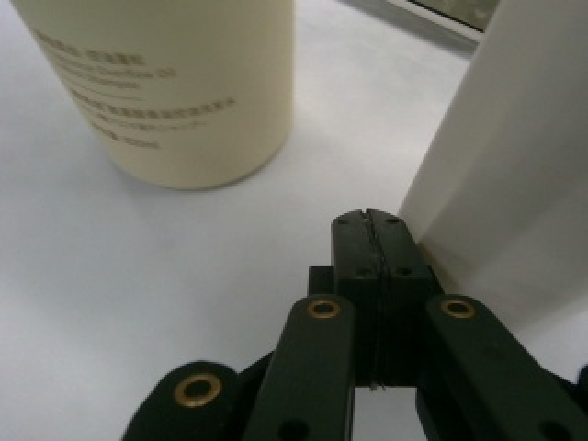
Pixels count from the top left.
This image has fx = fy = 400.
* **pixel (232, 361) depth estimate:** 12 cm
* **pixel (4, 247) depth estimate:** 14 cm
* **pixel (403, 309) depth estimate:** 8 cm
* **pixel (372, 65) depth estimate:** 19 cm
